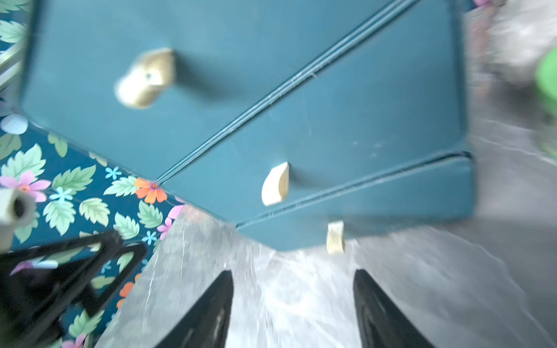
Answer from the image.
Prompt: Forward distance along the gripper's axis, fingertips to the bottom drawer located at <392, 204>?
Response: 49 millimeters

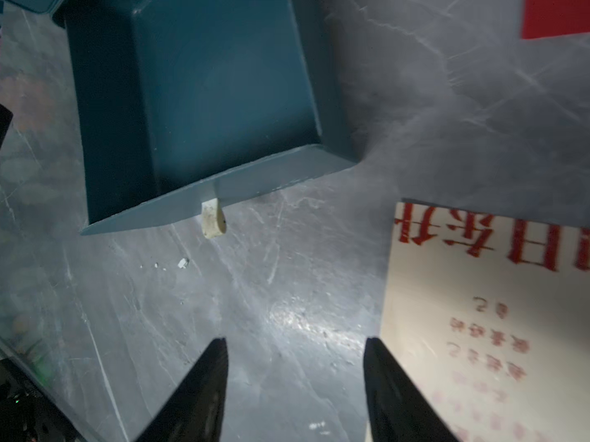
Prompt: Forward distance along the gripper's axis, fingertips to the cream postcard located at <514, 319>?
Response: 30 millimeters

